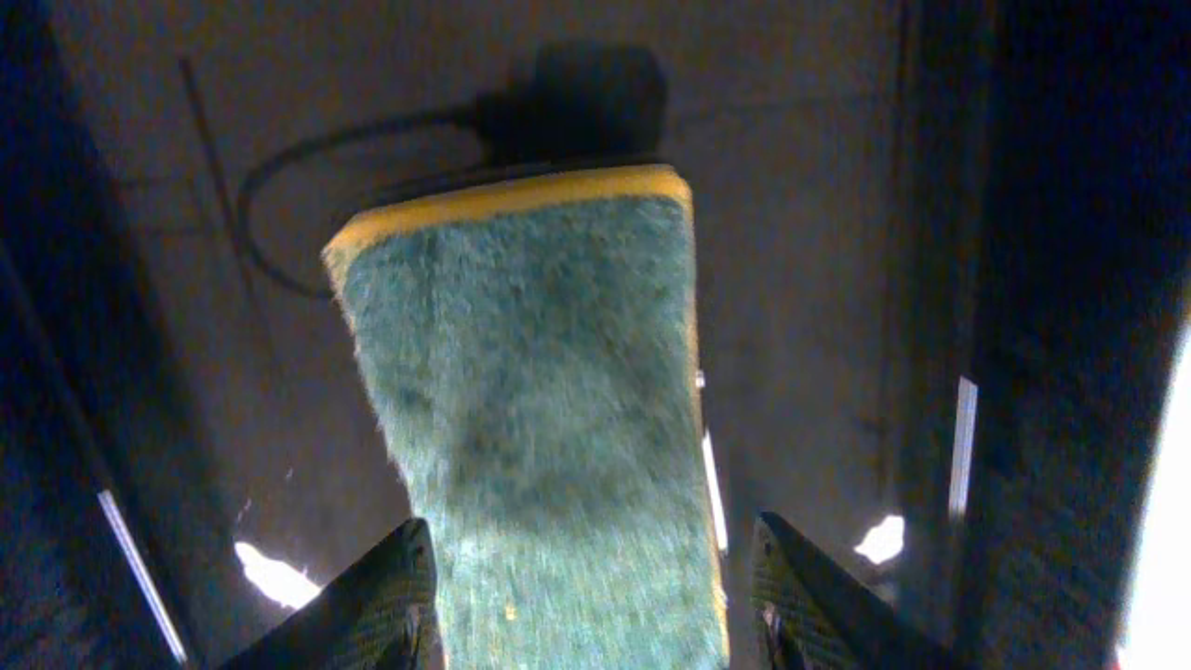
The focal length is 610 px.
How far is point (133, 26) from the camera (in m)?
0.10
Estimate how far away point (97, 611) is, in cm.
11.8
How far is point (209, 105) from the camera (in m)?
0.10
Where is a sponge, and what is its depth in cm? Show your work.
Position in the image: (531, 373)
Edges: (386, 440), (699, 415)
Apparent size = sqrt((699 - 386)^2 + (440 - 415)^2) = 314 px
Real size ≈ 5.0 cm
Depth = focal length * real size / apparent size = 610 * 5.0 / 314 = 9.7 cm
